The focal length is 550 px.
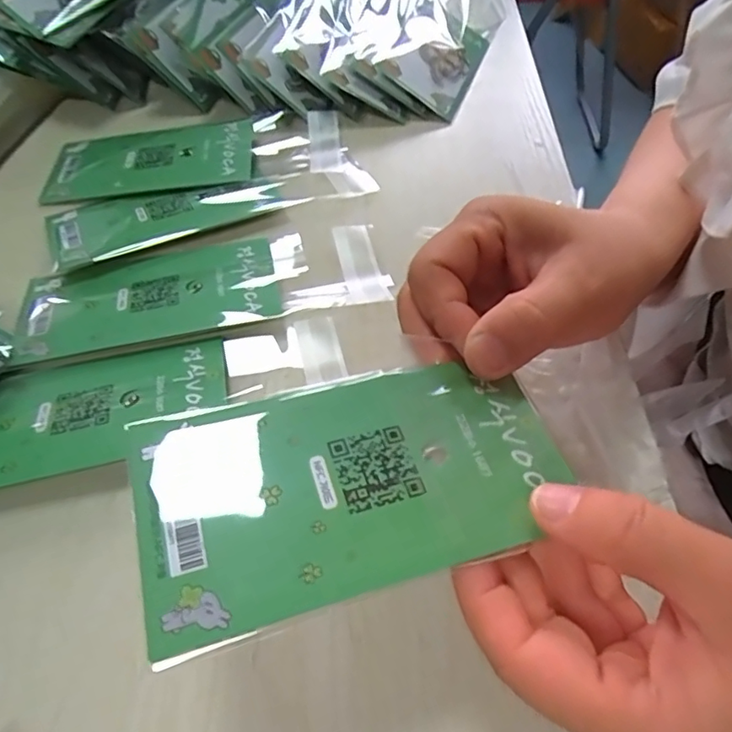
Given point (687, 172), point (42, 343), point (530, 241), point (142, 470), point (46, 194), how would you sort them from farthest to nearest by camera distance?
point (46, 194) > point (42, 343) > point (687, 172) > point (530, 241) > point (142, 470)

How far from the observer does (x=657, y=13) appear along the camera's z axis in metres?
1.78

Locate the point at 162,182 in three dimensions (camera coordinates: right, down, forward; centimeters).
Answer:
(-12.5, -11.2, 34.0)

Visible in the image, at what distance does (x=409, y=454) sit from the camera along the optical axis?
0.552 ft

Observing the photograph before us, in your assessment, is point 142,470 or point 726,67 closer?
point 142,470

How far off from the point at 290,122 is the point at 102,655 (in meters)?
0.33

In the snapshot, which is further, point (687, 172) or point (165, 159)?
point (165, 159)

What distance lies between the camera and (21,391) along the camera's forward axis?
25.3cm

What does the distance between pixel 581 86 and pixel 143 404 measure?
6.806 feet

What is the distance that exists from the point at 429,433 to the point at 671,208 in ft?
0.50

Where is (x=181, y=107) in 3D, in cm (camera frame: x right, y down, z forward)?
(-13.1, -18.4, 39.6)

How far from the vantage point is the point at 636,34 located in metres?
1.82

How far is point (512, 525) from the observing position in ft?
0.53

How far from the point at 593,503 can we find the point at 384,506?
0.06 metres

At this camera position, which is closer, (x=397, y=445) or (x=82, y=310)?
(x=397, y=445)

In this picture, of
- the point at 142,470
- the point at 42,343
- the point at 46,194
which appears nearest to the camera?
the point at 142,470

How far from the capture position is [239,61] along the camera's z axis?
365 millimetres

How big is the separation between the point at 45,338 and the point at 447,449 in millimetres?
208

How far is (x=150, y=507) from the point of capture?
15.2 centimetres

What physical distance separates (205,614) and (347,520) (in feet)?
0.14

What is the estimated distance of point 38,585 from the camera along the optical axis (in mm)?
207

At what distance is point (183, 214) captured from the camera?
12.62 inches

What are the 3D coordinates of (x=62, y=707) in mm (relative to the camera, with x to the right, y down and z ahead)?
(-100, 112, 182)
